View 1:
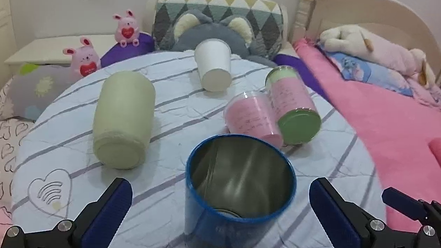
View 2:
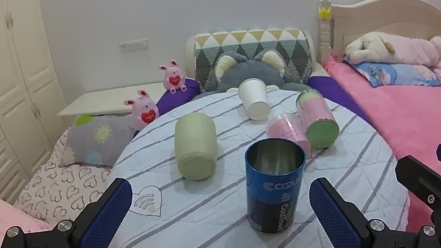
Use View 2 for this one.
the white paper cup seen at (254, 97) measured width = 5.8cm
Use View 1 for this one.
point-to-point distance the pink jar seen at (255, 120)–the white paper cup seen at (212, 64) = 14.9cm
